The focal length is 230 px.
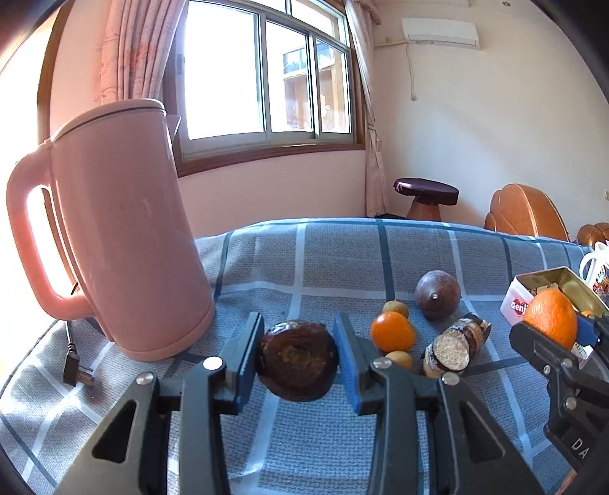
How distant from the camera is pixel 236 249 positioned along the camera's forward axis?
0.298m

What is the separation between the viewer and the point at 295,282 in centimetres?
26.6

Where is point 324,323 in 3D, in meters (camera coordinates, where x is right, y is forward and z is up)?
(0.027, 0.226, -0.063)

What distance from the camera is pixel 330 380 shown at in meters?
0.093

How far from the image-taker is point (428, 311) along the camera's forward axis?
0.678ft

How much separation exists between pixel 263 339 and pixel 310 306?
5.90 inches

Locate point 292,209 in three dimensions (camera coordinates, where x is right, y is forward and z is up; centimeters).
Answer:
(-3.1, 147.9, 32.5)

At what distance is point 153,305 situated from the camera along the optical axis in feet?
0.568

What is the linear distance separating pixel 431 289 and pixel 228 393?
0.205m

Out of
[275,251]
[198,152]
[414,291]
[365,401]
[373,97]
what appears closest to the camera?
[365,401]

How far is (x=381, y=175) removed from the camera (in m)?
2.118

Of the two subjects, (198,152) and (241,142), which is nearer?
(198,152)

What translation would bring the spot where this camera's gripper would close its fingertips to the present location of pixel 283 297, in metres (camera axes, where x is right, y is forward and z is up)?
(-0.015, 0.122, -0.006)

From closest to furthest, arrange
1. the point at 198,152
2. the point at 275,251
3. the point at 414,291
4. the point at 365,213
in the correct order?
the point at 414,291
the point at 275,251
the point at 198,152
the point at 365,213

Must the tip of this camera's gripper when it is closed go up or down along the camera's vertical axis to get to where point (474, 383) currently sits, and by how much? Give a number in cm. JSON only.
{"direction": "down", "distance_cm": 7.1}

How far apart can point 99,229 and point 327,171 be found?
67.11 inches

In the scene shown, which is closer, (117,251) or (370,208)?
(117,251)

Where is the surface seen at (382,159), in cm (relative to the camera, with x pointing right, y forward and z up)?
(92.3, 224.3, 109.3)

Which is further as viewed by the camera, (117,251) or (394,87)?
(394,87)

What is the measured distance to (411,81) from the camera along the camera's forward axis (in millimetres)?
1633

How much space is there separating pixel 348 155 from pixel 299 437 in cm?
204.2

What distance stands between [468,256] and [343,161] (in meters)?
1.758

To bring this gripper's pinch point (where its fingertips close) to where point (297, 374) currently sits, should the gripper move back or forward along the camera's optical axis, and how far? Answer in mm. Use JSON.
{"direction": "back", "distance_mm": 41}

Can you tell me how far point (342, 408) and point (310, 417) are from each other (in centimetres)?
2.5

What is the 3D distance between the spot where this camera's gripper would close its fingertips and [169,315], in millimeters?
129

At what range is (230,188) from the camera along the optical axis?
106.1 centimetres

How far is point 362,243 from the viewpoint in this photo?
279 millimetres
